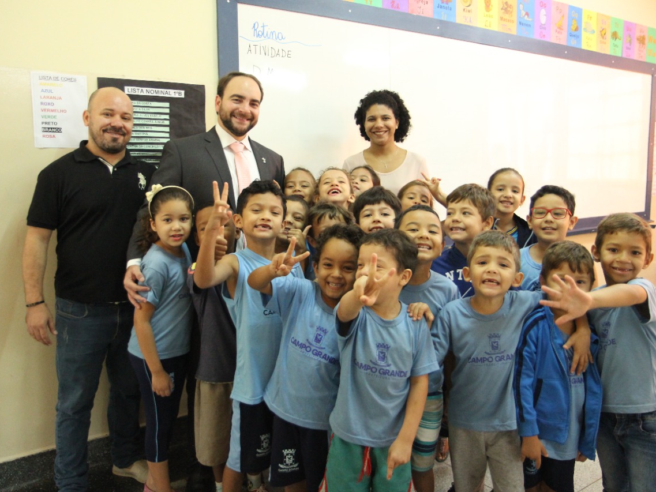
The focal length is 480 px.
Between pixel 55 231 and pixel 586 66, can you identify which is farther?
pixel 586 66

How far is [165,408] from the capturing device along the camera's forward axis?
1.77m

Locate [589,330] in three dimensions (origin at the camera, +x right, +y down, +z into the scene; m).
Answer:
(0.79, 0.25, 1.44)

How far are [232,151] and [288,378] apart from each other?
109cm

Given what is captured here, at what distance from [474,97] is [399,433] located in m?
2.58

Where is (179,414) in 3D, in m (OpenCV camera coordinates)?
(-0.71, 0.81, 2.31)

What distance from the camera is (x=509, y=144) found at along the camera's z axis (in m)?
3.45

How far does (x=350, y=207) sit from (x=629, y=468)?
4.35 feet

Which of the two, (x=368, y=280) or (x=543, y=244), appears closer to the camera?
(x=368, y=280)

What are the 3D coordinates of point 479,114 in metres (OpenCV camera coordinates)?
(1.04, -0.90, 3.28)

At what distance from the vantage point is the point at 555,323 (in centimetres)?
139

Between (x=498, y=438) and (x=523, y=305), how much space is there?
0.41 metres

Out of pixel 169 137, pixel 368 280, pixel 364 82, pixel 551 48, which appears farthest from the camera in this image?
pixel 551 48

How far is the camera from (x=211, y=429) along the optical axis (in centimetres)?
172

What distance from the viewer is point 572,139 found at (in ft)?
12.5

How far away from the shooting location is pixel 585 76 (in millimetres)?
3795

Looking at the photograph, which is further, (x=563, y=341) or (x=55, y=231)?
(x=55, y=231)

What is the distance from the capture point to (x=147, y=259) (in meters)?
1.70

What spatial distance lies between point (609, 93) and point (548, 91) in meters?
0.81

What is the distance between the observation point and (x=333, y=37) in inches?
103

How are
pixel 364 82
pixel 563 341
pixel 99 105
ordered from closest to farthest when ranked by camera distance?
pixel 563 341 < pixel 99 105 < pixel 364 82

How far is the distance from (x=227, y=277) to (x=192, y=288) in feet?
0.46

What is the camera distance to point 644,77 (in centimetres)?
420
